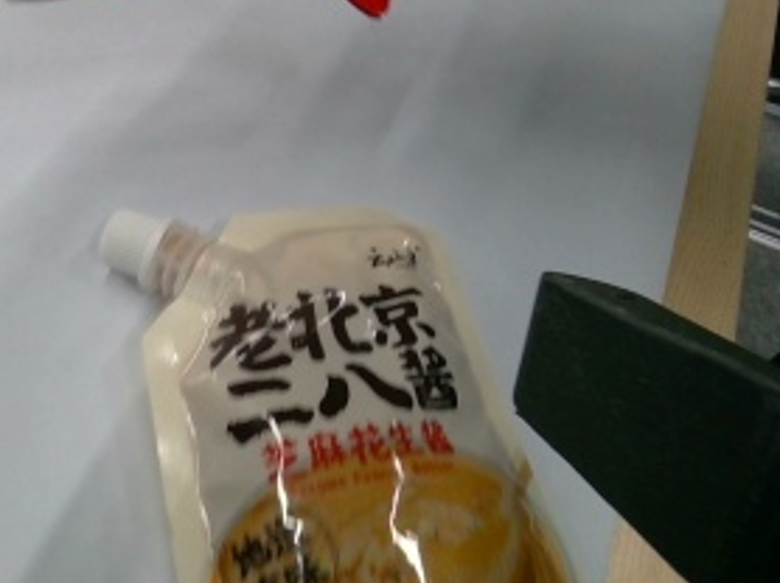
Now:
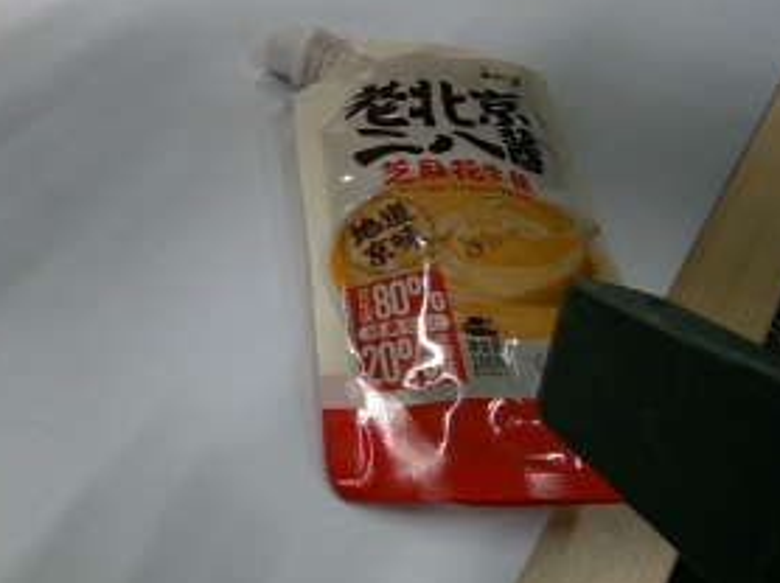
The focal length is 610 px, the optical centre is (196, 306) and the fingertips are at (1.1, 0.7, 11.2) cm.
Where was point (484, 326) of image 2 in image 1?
out of view
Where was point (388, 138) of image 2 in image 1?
[267, 397]
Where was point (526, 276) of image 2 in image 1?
out of view
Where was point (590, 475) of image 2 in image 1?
out of view
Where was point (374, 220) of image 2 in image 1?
[260, 541]
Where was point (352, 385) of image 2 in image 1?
out of view
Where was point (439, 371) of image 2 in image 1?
out of view
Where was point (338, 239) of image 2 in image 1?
[217, 569]
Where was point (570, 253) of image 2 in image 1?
[506, 547]
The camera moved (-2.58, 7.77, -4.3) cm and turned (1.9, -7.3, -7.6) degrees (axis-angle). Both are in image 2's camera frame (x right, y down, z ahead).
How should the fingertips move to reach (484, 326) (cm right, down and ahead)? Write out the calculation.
Same point in image 1: out of view, so can't triangulate
Depth by eye: about 14.2 cm
Right of the camera = (x - centre x) * depth / focal length = (484 - 196) * 14.2 / 610 = 6.7 cm
Down from the camera = (y - centre y) * depth / focal length = (326 - 306) * 14.2 / 610 = 0.5 cm
Offset = (right, down, depth) - fingertips = (6.7, 0.5, 14.2) - (1.1, 0.7, 11.2) = (5.6, -0.2, 3.0) cm
Would the fingertips close on that exact spot? no
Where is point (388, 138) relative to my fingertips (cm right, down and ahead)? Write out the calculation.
Same point in image 1: (267, 397)
Lens distortion: small
Corrected for the turn = (267, 397) rotated by (-1.9, 7.3, 7.6) degrees = (333, 434)
Disparity in y = 434 - 138 = 296 px
Pixels from centre = 434 - 306 = 128 px
Depth = (focal length * move down - pixels from centre * move ahead) / disparity = (610 * 7.77 - 128 * (-4.3)) / 296 = (4739.7 - (-550.4)) / 296 = 5290.1 / 296 = 17.9 cm
Right of the camera = (x - centre x) * depth / focal length = (388 - 196) * 17.9 / 610 = 5.6 cm
Down from the camera = (y - centre y) * depth / focal length = (138 - 306) * 17.9 / 610 = -4.9 cm
Offset = (right, down, depth) - fingertips = (5.6, -4.9, 17.9) - (1.1, 0.7, 11.2) = (4.5, -5.6, 6.7) cm
Would the fingertips close on that exact spot? no
